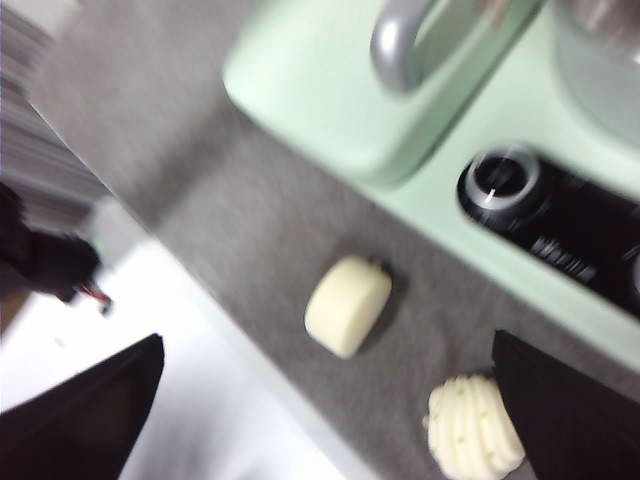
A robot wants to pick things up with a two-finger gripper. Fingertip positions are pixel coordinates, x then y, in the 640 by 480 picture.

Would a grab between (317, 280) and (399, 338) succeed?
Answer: Yes

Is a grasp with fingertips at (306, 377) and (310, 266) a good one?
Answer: No

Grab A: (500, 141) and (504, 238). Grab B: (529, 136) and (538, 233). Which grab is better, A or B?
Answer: A

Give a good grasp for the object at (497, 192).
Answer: [[497, 142], [503, 237]]

